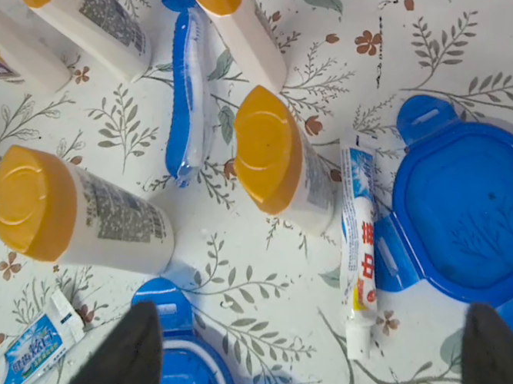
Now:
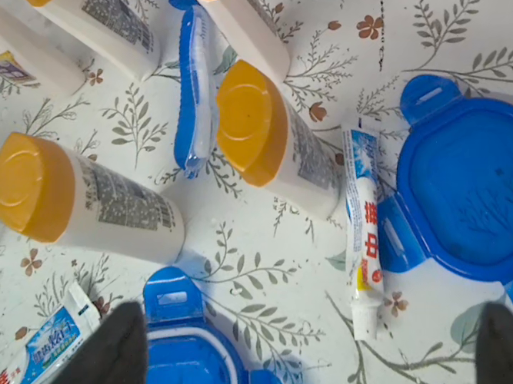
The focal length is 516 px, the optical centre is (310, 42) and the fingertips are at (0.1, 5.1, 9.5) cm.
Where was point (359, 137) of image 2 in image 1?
[357, 156]
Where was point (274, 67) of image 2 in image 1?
[271, 79]
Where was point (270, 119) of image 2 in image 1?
[289, 150]
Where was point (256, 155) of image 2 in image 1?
[275, 186]
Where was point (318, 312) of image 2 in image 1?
[309, 328]
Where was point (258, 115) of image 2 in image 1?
[277, 145]
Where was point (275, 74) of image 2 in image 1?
[273, 85]
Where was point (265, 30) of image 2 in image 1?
[265, 40]
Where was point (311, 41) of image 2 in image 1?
[308, 53]
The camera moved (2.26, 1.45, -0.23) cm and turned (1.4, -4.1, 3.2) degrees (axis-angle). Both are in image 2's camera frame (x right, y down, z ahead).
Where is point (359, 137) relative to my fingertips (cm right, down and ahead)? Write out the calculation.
Match in image 1: (357, 156)
Lens distortion: small
Corrected for the turn = (357, 156) rotated by (-1.4, 4.1, -3.2) degrees = (402, 167)
Parallax in x = 402 - 359 = 43 px
Pixels from centre = 402 - 310 = 92 px
Depth = (focal length * move right - pixels from centre * move ahead) / parallax = (516 * 2.26 - 92 * (-0.23)) / 43 = (1166.16 - (-21.16)) / 43 = 1187.32 / 43 = 27.6 cm
Right of the camera: about 2.6 cm
Down from the camera: about 4.8 cm
From the fingertips = (right, down, depth) - fingertips = (2.6, 4.8, 27.6) - (0.1, 5.1, 9.5) = (2.5, -0.3, 18.1) cm
Is that point where the fingertips would close? no
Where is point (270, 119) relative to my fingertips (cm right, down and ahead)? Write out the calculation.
Match in image 1: (289, 150)
Lens distortion: small
Corrected for the turn = (289, 150) rotated by (-1.4, 4.1, -3.2) degrees = (332, 163)
Parallax in x = 332 - 270 = 62 px
Pixels from centre = 332 - 310 = 22 px
Depth = (focal length * move right - pixels from centre * move ahead) / parallax = (516 * 2.26 - 22 * (-0.23)) / 62 = (1166.16 - (-5.06)) / 62 = 1171.22 / 62 = 18.9 cm
Right of the camera = (x - centre x) * depth / focal length = (270 - 310) * 18.9 / 516 = -1.5 cm
Down from the camera = (y - centre y) * depth / focal length = (119 - 42) * 18.9 / 516 = 2.8 cm
From the fingertips = (right, down, depth) - fingertips = (-1.5, 2.8, 18.9) - (0.1, 5.1, 9.5) = (-1.6, -2.3, 9.4) cm
Is that point where the fingertips would close? no
